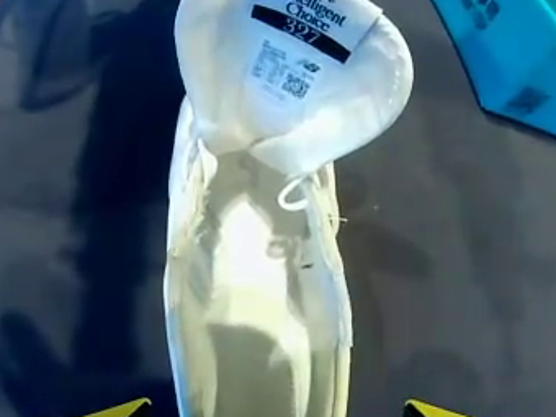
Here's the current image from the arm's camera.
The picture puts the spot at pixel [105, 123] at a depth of 10 inches.
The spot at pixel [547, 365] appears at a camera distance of 9 inches.
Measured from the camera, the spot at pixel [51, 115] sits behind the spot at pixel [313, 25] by 6 inches.
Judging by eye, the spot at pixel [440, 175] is 11 inches from the camera.
